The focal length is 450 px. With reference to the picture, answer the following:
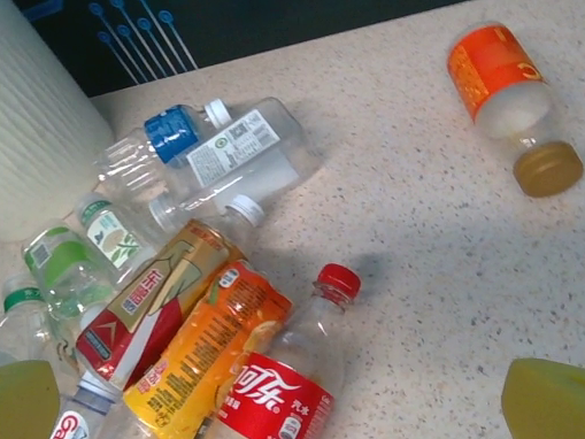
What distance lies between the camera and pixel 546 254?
0.314 metres

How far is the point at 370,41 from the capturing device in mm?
530

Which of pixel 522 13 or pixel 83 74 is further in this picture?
pixel 83 74

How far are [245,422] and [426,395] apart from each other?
0.384 feet

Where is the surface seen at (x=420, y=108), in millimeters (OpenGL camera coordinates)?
(123, 107, -438)

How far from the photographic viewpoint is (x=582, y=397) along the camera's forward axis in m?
0.075

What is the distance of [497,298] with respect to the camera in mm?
309

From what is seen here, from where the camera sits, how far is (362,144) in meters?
0.437

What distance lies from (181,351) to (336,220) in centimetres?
17.3

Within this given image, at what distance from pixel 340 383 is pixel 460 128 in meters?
0.251

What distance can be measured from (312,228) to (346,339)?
10.9 centimetres

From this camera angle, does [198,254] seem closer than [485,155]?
Yes

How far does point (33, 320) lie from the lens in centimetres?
39.2

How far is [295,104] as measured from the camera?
0.513 metres

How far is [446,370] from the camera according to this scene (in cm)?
29.4

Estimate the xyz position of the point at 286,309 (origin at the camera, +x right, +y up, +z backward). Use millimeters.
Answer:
(-4, -64, -322)

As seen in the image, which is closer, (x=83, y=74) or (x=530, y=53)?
(x=530, y=53)

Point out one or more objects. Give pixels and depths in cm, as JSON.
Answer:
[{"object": "red-and-gold-label bottle", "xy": [146, 306], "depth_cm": 33.1}, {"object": "red-label cola bottle", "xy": [287, 390], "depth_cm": 26.2}, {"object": "orange bottle", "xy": [204, 360], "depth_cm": 29.7}, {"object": "white-label bottle", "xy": [236, 147], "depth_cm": 42.5}, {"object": "blue-label bottle", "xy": [168, 132], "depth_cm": 47.1}]
